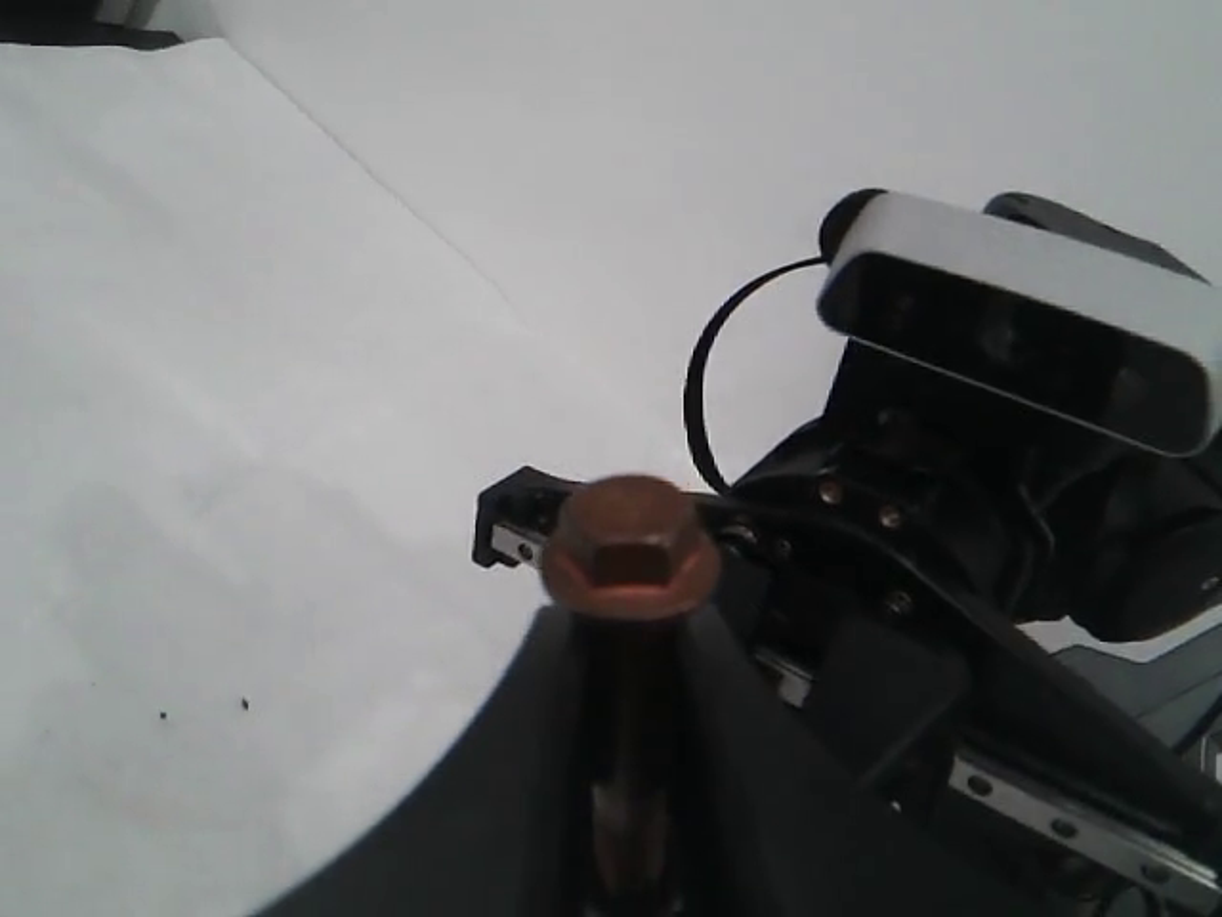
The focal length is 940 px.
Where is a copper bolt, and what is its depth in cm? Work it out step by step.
Pixel: (631, 554)
Edge pixels: (545, 549), (715, 549)
Size in pixels = 715 - 545 = 170 px
Actual size ≈ 1.9 cm
Distance = focal length × actual size / size in pixels = 940 × 1.9 / 170 = 10.5 cm
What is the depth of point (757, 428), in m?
0.769
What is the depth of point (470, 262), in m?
0.772
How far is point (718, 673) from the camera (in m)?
0.095
